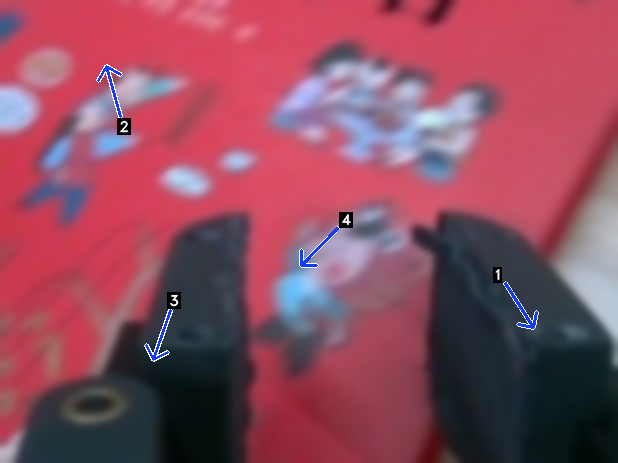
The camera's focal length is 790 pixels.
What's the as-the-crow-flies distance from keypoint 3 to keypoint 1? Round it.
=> About 3 cm.
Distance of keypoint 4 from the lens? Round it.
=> About 13 cm.
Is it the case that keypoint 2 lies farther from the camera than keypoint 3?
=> Yes.
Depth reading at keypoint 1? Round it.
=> About 7 cm.
